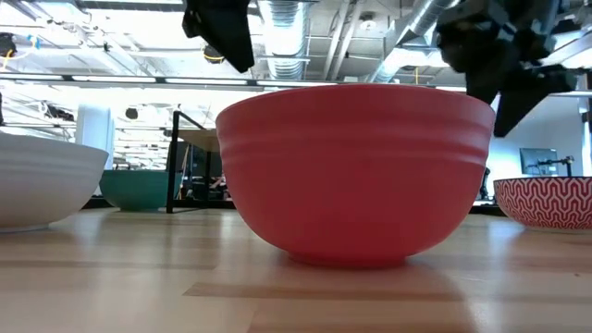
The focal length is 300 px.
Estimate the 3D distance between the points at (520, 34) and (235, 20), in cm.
29.3
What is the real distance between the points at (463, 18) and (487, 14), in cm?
2.0
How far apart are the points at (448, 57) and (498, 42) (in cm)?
10.7
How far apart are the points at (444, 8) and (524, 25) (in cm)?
8.0
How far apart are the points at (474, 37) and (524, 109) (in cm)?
9.9
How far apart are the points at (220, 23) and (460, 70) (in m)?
0.306
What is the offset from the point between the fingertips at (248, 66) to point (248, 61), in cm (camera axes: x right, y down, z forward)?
0.3, 0.0, -1.6
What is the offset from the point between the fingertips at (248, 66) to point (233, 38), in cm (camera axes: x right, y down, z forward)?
-1.1, -2.0, -3.2
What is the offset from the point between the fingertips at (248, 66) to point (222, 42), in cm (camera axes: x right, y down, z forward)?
-3.1, -2.9, 0.0
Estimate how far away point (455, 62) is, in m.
0.386
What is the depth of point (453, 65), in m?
0.393
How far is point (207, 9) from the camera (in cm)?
30.4
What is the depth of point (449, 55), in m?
0.375
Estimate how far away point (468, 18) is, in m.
0.271
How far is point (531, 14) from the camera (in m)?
0.297
